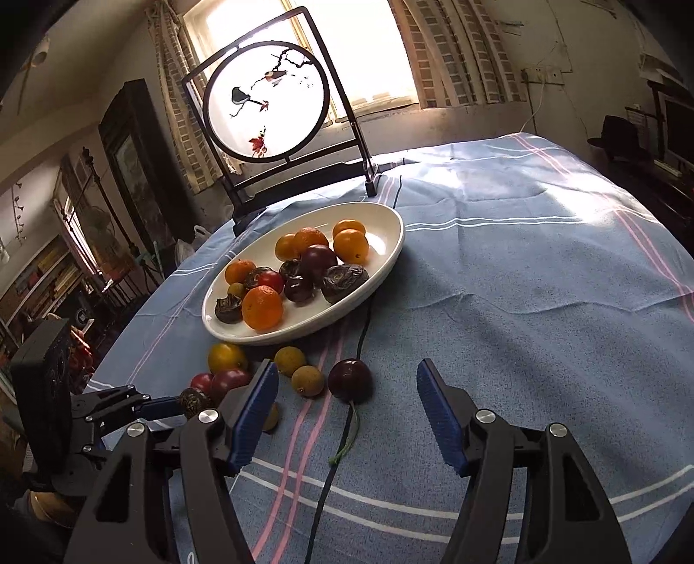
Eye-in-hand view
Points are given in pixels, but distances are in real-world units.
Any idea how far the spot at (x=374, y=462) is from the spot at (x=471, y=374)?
Around 3 in.

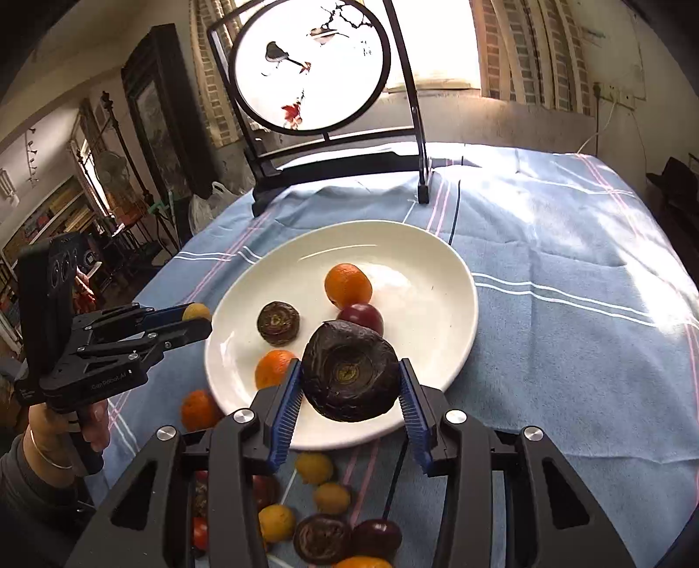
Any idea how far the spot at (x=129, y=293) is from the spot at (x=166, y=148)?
Around 76 in.

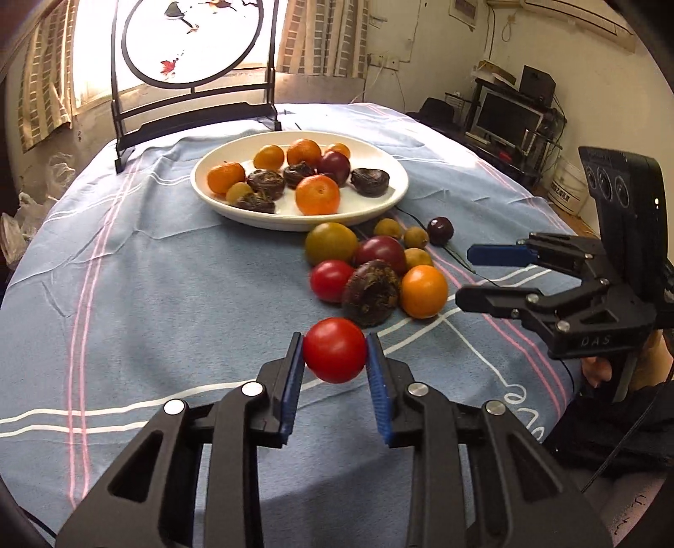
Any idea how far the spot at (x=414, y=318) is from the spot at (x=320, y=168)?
Around 8 in.

